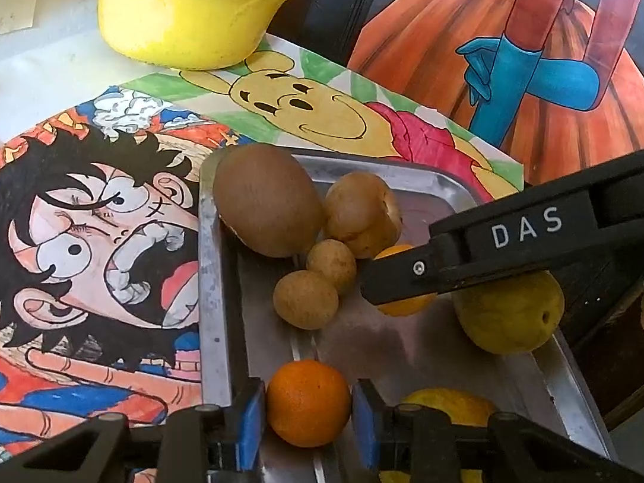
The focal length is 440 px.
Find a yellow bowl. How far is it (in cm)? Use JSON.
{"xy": [164, 22], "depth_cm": 30.7}
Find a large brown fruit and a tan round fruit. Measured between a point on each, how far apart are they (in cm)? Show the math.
Large brown fruit: at (267, 199), depth ≈ 20.9 cm
Tan round fruit: at (303, 298), depth ≈ 19.7 cm
Gap across the image ≈ 5.0 cm
Depth gap = 20.9 - 19.7 = 1.2 cm
Straight-line distance = √(gap across the image² + depth gap²) = √(5.0² + 1.2²) = 5.1 cm
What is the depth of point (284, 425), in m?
0.150
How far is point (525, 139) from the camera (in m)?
0.675
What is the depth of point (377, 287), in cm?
16.9
